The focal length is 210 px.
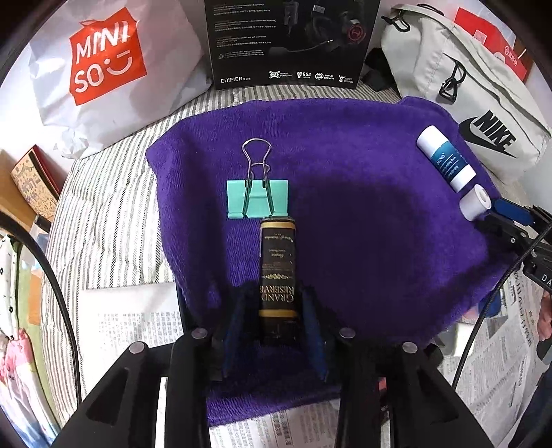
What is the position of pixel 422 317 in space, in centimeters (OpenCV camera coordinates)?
(11.1, 5.8, 12.0)

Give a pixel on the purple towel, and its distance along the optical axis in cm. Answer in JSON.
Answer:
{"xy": [362, 214], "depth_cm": 15.2}

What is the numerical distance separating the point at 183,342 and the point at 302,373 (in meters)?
0.076

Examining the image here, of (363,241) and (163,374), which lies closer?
(163,374)

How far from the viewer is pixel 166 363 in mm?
66

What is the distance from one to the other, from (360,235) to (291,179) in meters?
0.068

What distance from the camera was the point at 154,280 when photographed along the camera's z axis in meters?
0.136

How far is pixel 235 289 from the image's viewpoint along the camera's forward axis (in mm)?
110

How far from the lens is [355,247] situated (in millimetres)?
141

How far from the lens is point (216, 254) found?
131 millimetres

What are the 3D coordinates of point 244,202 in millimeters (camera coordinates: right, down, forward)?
(-19, -25, 139)

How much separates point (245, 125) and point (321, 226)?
0.106 meters

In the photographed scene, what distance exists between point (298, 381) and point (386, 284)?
8.7cm

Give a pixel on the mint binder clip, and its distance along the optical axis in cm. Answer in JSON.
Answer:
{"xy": [257, 199], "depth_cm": 14.0}

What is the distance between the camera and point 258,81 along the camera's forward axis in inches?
8.99

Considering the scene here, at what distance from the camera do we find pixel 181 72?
6.72 inches

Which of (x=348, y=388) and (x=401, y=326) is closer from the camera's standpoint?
(x=348, y=388)

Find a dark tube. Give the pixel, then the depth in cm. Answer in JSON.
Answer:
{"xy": [279, 276], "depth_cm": 12.2}

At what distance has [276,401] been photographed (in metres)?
0.099

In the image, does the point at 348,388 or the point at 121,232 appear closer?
the point at 348,388
